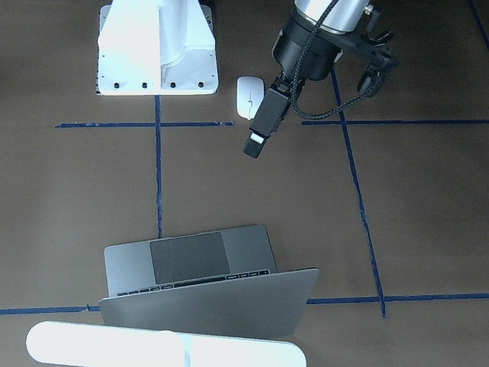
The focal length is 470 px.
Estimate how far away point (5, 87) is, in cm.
101.6
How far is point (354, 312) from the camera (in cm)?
84.5
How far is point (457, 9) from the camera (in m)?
1.187
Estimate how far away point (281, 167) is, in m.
0.969
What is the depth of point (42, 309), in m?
0.824
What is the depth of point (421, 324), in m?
0.843
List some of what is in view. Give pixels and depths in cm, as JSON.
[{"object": "grey open laptop", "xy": [232, 286], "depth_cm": 64.1}]
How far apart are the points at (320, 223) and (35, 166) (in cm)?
57.7
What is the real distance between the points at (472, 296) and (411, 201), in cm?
21.5
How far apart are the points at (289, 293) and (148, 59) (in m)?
0.633
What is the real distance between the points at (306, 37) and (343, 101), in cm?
57.8
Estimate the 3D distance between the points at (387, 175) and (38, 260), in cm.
71.3
